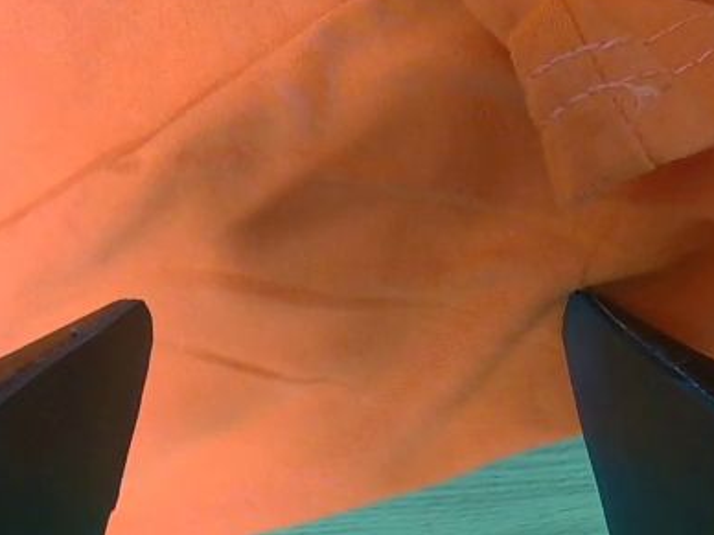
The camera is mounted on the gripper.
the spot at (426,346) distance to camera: 6.5 inches
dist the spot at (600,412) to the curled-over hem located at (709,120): 2.1 inches
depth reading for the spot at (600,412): 5.0 inches
